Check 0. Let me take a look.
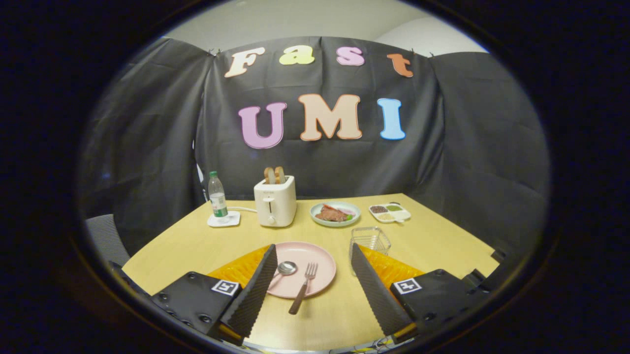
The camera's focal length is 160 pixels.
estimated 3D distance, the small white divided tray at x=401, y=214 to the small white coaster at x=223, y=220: 28 inches
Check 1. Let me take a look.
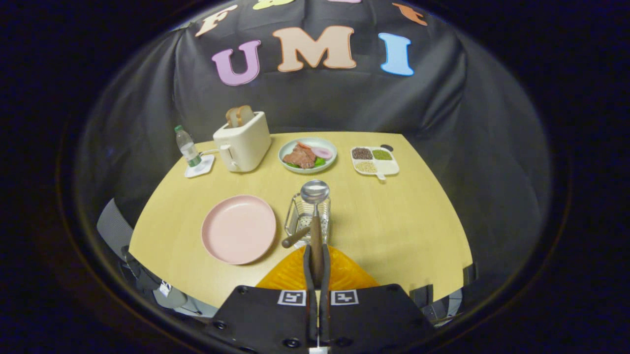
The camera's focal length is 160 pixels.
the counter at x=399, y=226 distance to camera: 14 inches
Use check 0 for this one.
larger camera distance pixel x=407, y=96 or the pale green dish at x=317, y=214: pixel x=407, y=96
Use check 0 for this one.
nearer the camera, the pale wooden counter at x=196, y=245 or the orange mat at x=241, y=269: the orange mat
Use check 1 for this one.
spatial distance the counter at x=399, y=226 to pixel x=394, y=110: 25 inches
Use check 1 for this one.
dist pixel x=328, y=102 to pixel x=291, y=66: 11 inches
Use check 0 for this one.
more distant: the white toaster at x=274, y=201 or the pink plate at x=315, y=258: the white toaster
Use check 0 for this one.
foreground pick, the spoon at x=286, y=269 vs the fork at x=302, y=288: the fork
